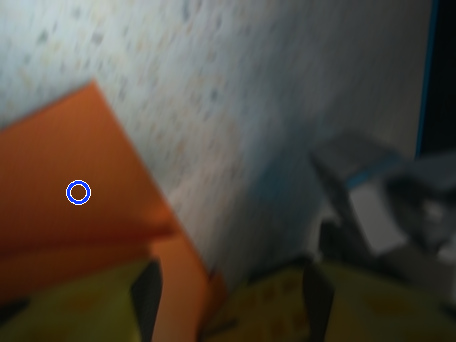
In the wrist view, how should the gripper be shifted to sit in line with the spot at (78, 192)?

0.045 m to the left, 0.030 m up

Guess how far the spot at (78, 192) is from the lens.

0.081 m

